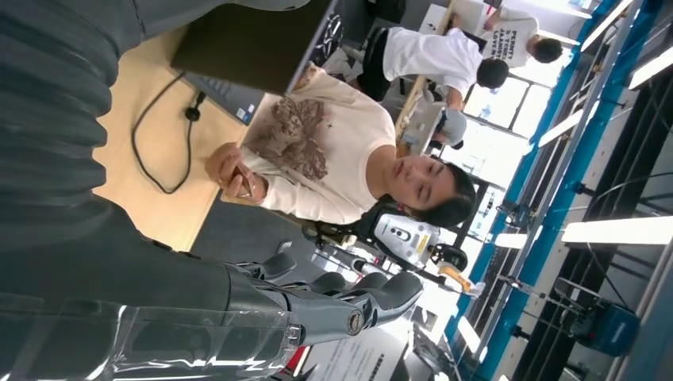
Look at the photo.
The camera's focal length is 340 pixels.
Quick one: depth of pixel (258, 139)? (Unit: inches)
Estimated at 40.2 inches.
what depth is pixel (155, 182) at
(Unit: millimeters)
548 millimeters or so.
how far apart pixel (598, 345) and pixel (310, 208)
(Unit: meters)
approx 1.769 meters
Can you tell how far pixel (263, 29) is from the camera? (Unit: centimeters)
I'd estimate 38.0 centimeters.
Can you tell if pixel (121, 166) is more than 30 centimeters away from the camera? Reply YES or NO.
YES
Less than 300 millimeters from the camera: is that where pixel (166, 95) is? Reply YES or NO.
NO
